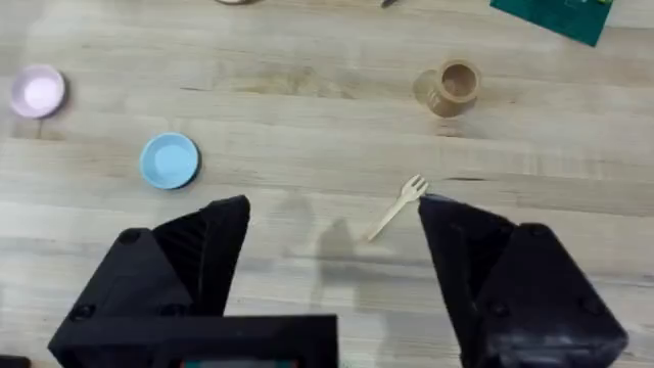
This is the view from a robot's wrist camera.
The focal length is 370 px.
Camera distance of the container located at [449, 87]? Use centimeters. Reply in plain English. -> Seen from the camera, the container located at [449, 87] lies at a depth of 50.5 centimeters.
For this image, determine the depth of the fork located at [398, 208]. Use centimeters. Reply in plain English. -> Measured from the camera, the fork located at [398, 208] is 50.2 centimeters away.
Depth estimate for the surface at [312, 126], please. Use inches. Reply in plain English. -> The distance between the lens and the surface at [312, 126] is 20.7 inches.
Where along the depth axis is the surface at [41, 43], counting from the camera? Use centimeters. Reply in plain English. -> Along the camera's viewing axis, the surface at [41, 43] is 55.7 centimeters out.
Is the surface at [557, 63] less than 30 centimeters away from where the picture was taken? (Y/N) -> N
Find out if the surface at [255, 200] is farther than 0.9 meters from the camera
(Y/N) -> N
